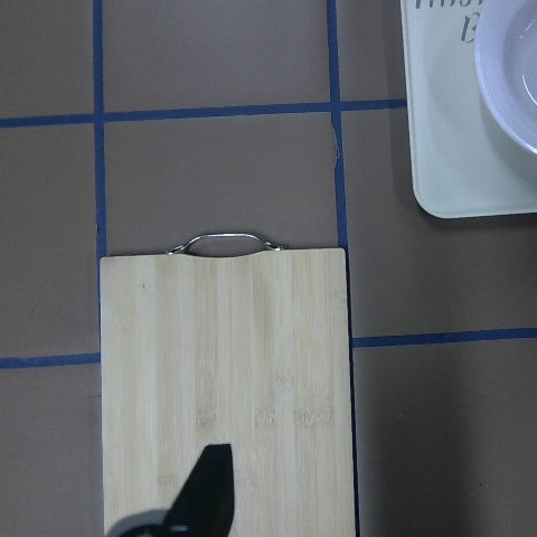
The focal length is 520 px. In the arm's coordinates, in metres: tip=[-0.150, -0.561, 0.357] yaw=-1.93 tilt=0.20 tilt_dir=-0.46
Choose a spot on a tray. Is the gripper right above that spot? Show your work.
Tray: pixel (471, 172)
Spot straight below the gripper: (355, 359)
Offset right in the picture ≈ 0.120 m
Offset up in the picture ≈ 0.185 m
Picture right, in the arm's axes = (cos(yaw), sin(yaw)) = (cos(-1.93), sin(-1.93)) = (-0.352, -0.936)
Picture up, in the arm's axes = (-sin(yaw), cos(yaw)) = (0.936, -0.352)
Move = offset right × picture right + offset up × picture up = 0.120 × (-0.352, -0.936) + 0.185 × (0.936, -0.352) = (0.131, -0.177) m
New position = tip + move = (-0.150, -0.561) + (0.131, -0.177) = (-0.019, -0.738) m
Length of the move = √(0.131² + (-0.177)²) = 0.220 m
Lined up (within 0.02 m)? 0.220 ≥ 0.02, so no
